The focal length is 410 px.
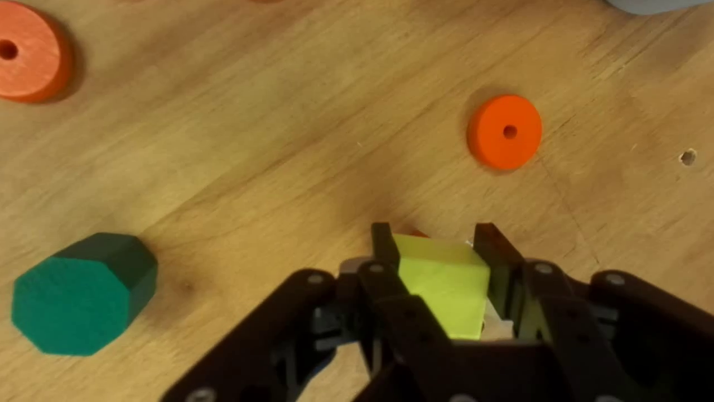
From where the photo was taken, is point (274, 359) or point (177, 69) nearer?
point (274, 359)

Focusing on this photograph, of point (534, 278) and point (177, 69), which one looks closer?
point (534, 278)

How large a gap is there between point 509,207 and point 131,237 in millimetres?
184

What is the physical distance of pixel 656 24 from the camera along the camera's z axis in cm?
22.2

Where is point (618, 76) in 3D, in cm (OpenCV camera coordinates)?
(14.1, -6.9, 22.2)

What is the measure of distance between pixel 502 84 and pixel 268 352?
0.582ft

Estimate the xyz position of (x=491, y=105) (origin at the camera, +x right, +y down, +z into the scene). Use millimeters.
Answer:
(64, -47, 198)

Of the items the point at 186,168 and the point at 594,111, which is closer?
the point at 186,168

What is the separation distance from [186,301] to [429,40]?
0.555 ft

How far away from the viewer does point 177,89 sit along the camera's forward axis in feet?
0.581

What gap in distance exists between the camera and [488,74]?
0.677ft

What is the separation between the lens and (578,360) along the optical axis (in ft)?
0.263

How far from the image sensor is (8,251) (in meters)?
0.172

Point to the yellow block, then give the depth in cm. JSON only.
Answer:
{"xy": [443, 290], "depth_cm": 14.8}

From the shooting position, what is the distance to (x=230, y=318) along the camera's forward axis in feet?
0.643

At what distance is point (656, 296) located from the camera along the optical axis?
111 millimetres

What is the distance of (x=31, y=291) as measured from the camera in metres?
0.141

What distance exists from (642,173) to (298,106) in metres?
0.197
